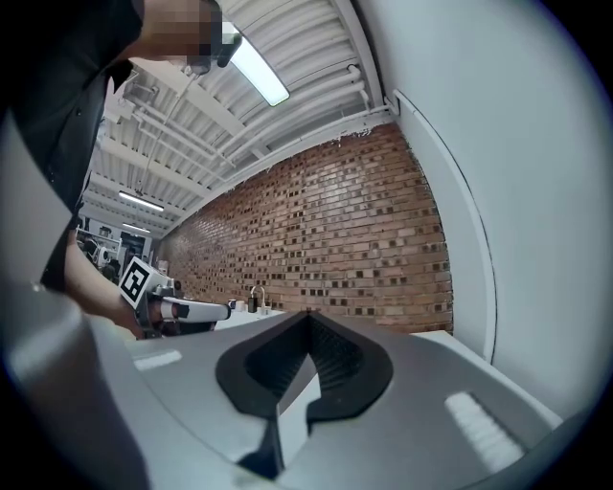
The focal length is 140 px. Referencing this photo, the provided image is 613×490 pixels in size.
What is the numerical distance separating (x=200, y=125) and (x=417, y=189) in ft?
8.24

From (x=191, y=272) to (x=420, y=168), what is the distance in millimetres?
3353

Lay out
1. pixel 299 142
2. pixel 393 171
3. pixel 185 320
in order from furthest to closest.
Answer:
pixel 299 142
pixel 393 171
pixel 185 320

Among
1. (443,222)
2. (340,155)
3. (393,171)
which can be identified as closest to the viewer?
(443,222)

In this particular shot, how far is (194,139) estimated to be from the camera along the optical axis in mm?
1373

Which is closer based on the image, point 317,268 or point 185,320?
point 185,320

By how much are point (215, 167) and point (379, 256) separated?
273.2 centimetres

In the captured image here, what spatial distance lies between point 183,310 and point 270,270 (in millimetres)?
1133

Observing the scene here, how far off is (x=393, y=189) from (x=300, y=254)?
33.47 inches

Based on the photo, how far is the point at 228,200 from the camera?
6.464ft

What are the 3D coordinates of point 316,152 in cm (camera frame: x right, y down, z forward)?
(6.0, -92.0, 136.2)

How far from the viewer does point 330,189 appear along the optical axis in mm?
1167

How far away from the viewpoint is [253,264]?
4.528 ft

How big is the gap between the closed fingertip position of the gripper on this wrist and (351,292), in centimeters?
88.8

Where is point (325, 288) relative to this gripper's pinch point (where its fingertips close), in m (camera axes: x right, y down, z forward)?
(0.109, 0.277, 0.884)

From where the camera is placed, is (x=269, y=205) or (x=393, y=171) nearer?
(x=393, y=171)

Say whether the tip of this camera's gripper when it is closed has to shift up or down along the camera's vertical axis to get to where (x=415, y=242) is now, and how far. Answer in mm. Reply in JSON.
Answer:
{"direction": "up", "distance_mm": 47}

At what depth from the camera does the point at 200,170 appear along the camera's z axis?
2127mm

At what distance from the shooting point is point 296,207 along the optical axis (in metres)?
1.29

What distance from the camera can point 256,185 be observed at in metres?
1.70

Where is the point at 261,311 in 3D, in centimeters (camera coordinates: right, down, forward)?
(-41.8, 58.9, 111.8)

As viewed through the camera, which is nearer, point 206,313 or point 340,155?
point 206,313

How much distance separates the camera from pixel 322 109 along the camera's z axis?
132.7 cm

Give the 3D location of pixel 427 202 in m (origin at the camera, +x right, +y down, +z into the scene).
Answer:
(0.776, -0.261, 0.795)

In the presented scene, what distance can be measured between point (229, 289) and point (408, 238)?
176.5cm

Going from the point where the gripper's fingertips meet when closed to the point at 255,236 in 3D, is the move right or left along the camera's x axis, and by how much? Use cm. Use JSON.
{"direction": "left", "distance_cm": 57.3}

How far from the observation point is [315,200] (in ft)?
3.98
